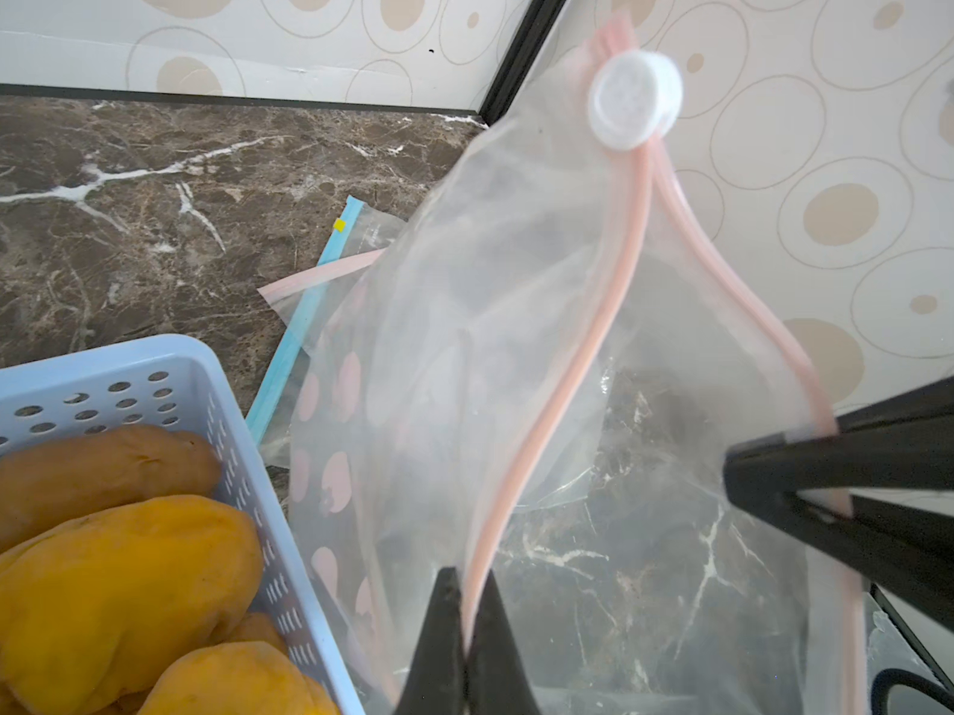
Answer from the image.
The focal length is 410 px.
**In normalised coordinates running from -1 at the left edge to +1 at the right edge, is the light blue perforated basket @ column 156, row 380's horizontal coordinate negative or positive?**
Negative.

**Dragging the light blue perforated basket @ column 156, row 380 to the right in the image: away from the centre or toward the centre?**
Toward the centre.

